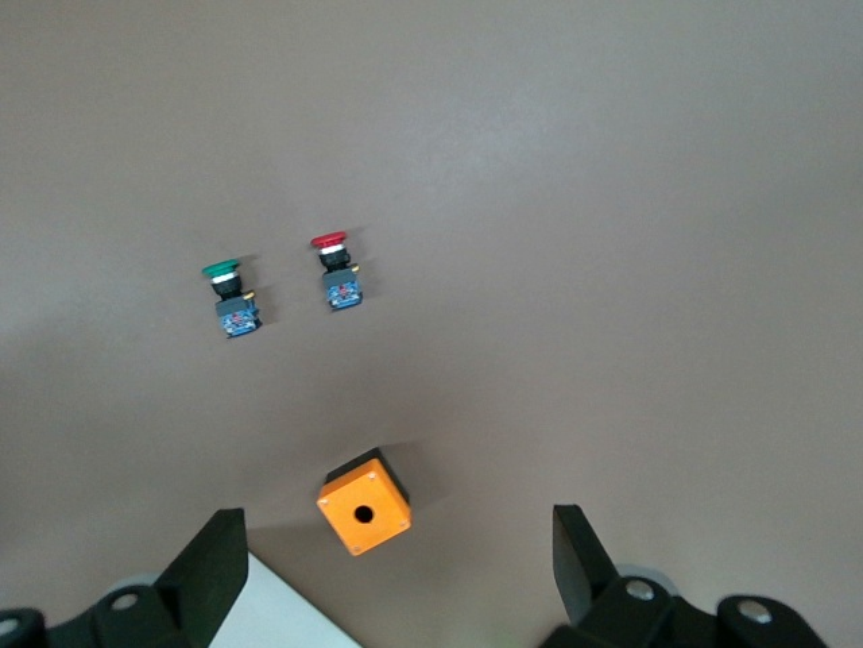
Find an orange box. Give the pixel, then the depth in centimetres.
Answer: x=364, y=504, 55 cm
